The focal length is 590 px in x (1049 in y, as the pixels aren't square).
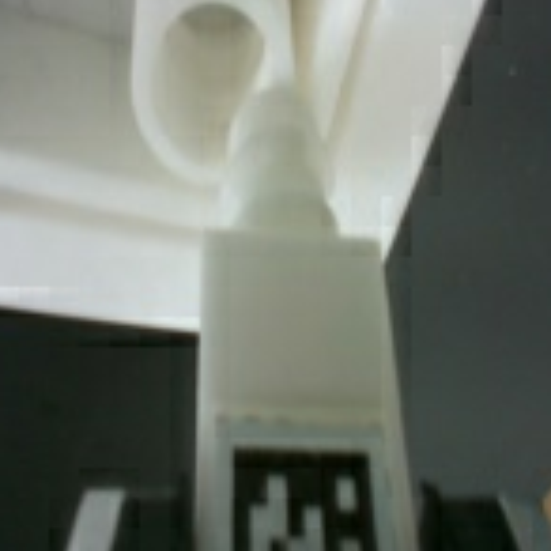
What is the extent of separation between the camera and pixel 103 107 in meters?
0.137

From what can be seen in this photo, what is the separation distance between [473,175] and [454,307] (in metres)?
0.041

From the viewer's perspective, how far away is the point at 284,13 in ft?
0.386

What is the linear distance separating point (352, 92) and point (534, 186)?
93 mm

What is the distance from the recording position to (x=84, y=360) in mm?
214

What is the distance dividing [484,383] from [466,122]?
0.299 feet

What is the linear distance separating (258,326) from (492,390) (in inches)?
7.59

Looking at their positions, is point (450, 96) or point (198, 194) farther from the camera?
point (450, 96)

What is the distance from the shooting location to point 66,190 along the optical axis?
0.132 m

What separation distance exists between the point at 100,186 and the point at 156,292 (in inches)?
0.97

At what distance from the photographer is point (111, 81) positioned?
0.462ft

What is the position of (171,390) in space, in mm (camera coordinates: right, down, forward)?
(-40, 25, 229)

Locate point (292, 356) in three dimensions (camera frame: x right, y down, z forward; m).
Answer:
(0.002, 0.006, 0.080)

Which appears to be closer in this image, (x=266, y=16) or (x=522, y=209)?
(x=266, y=16)

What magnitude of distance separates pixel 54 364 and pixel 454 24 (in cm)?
15.7

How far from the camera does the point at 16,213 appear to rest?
0.134 m

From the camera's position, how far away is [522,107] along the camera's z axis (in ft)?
0.572

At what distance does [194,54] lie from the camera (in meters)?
0.137

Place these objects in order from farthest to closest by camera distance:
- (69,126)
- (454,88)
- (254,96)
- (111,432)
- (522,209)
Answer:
(111,432) → (522,209) → (454,88) → (69,126) → (254,96)

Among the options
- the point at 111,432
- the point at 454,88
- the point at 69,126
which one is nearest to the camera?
the point at 69,126

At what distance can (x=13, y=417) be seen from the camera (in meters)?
0.228

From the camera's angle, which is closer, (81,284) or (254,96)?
(254,96)

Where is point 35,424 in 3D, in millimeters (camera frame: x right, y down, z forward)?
(-93, 32, 232)
